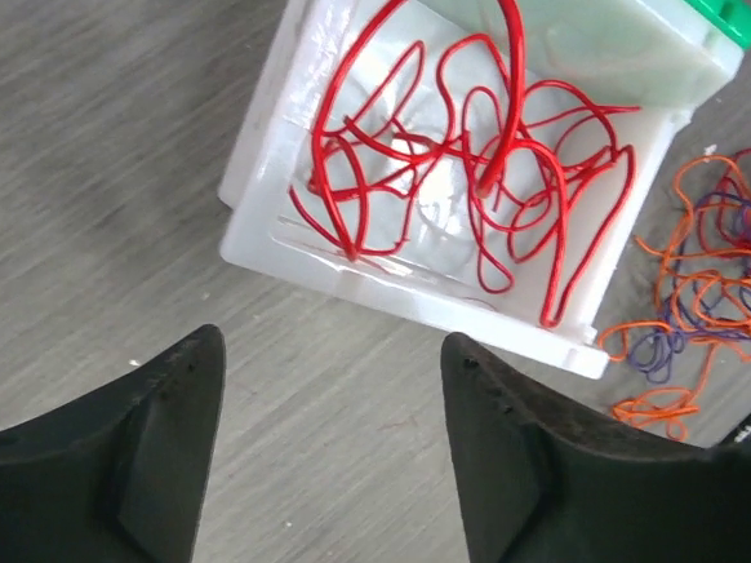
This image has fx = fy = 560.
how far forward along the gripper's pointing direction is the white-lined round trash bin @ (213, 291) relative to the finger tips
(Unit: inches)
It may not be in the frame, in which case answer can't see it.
can't see it

